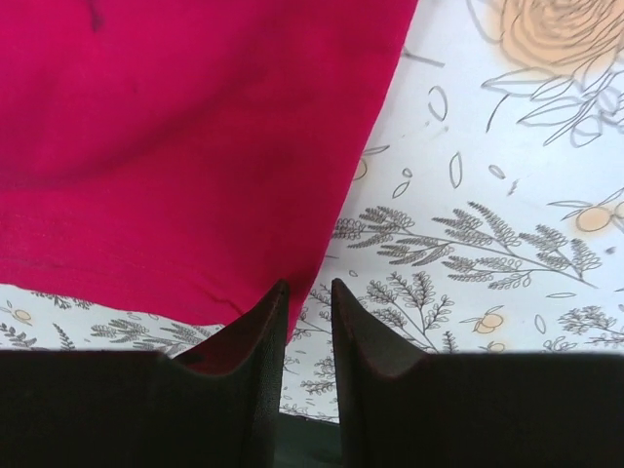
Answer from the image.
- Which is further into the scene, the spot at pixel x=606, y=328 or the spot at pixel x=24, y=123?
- It's the spot at pixel x=606, y=328.
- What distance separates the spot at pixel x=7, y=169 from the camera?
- That's 0.13 m.
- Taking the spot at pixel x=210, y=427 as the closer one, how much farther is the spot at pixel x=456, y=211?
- 0.08 m more distance.
